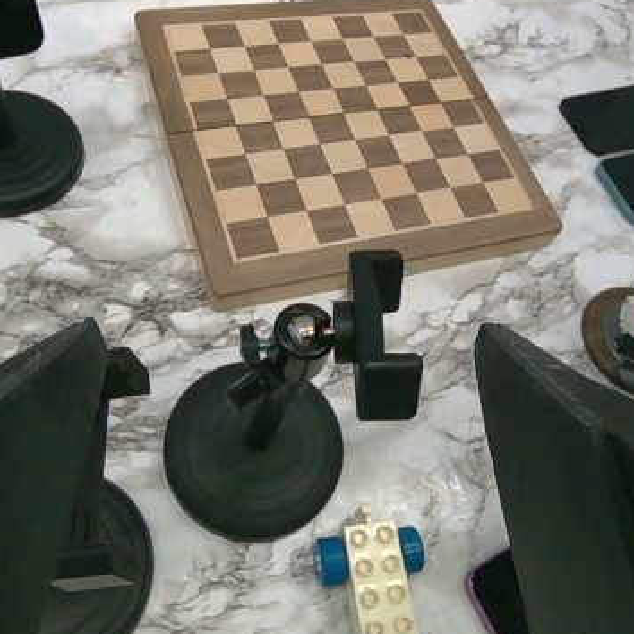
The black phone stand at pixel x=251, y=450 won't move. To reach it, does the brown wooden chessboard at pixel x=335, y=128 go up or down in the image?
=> down
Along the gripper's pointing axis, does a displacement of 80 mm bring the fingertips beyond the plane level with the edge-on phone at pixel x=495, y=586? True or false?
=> true
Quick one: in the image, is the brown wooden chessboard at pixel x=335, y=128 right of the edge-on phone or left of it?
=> left
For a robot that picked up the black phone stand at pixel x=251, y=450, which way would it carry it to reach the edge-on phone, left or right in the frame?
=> right
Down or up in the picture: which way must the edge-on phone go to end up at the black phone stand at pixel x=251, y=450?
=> up
